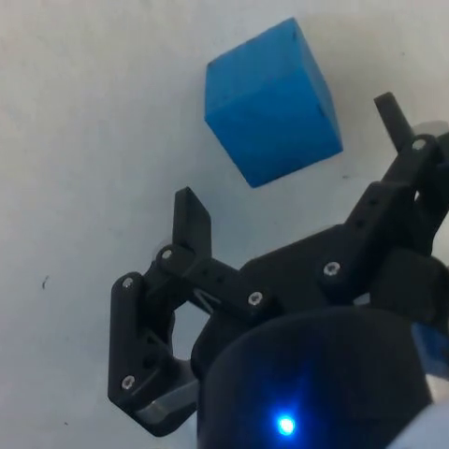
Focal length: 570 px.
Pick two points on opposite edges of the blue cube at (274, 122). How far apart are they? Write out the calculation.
Real span ≈ 6.7 cm
Endpoints: (239, 46), (297, 170)
Span in pixels = sqrt((297 - 239)^2 + (170 - 46)^2) = 137 px
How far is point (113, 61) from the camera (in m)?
0.289
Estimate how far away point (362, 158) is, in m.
0.329
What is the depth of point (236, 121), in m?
0.253
